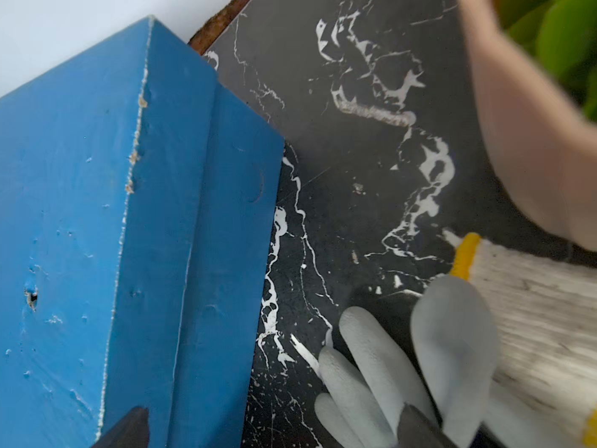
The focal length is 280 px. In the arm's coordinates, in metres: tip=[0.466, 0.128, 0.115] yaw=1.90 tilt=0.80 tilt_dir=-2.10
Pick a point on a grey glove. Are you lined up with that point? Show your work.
Grey glove: pixel (387, 374)
Where the gripper would land if it went straight down: (355, 369)
Offset right in the image ~ 0.018 m
Offset up in the image ~ 0.001 m
Image right, in the arm's axes = (cos(yaw), sin(yaw)) = (cos(1.90), sin(1.90)) = (-0.323, 0.946)
Image up, in the arm's axes = (-sin(yaw), cos(yaw)) = (-0.946, -0.323)
Move = offset right * image right + offset up * image up = 0.018 * (-0.323, 0.946) + 0.001 * (-0.946, -0.323) = (-0.007, 0.017) m
Target = tip + move = (0.466, 0.128) + (-0.007, 0.017) = (0.459, 0.145) m
Distance to move = sqrt((-0.007)**2 + 0.017**2) = 0.018 m
Lined up (within 0.02 m)? 0.018 < 0.02, so yes
